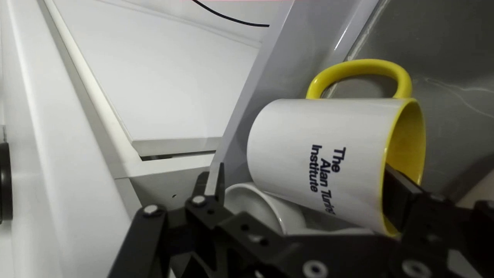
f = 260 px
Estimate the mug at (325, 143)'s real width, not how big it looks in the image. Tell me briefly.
The breadth of the mug at (325, 143) is about 116 millimeters.

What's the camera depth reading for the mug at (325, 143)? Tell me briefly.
From where the picture was taken, the mug at (325, 143) is about 152 millimeters away.

